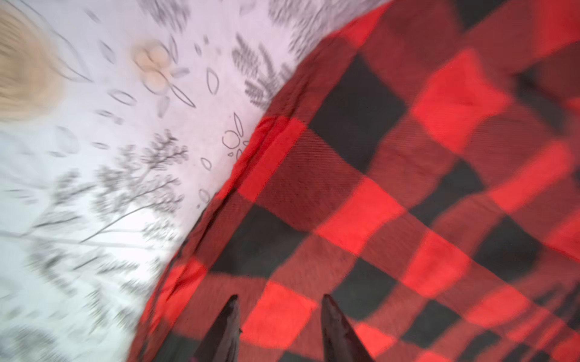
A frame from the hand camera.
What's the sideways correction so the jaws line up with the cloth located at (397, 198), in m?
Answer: Right 0.070 metres.
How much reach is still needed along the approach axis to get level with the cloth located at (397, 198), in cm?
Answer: 4.4 centimetres.
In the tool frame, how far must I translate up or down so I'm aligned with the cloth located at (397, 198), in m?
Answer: Up 0.029 metres.
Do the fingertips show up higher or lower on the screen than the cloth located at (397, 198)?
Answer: Lower.
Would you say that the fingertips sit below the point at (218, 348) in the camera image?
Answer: No.
